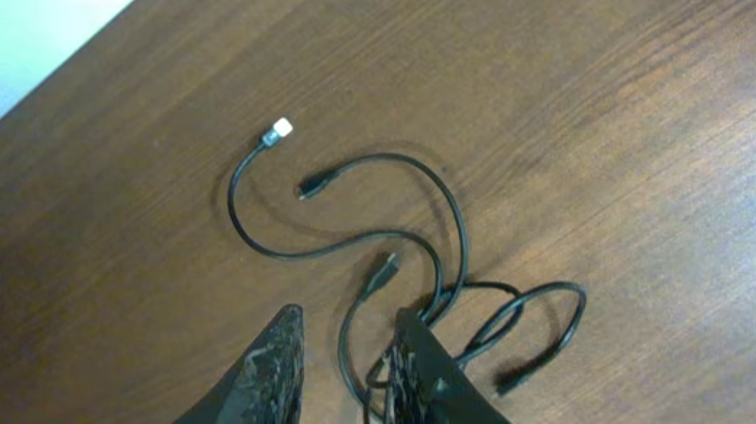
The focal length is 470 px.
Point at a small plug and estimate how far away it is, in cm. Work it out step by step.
Position in the image: (383, 274)
Endpoints: (364, 297), (398, 257)
Size in pixels = √((398 - 364)² + (297 - 257)²) = 52 px
Physical size ≈ 4.6 cm
Distance = focal length × physical size / size in pixels = 470 × 4.6 / 52 = 41.6 cm
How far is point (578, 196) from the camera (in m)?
0.393
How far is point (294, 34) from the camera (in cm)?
48.8
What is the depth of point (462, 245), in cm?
40.4
